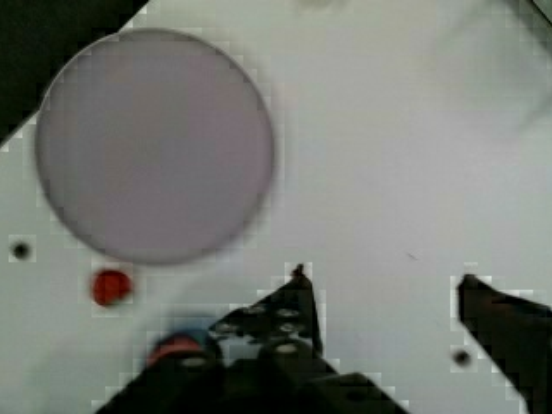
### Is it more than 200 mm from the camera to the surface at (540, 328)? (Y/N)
N

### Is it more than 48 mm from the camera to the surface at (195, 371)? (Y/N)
Y

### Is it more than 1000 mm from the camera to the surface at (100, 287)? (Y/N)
N

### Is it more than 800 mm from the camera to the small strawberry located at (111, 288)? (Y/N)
N

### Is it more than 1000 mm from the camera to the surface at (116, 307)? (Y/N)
N

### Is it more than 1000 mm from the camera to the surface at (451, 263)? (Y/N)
N

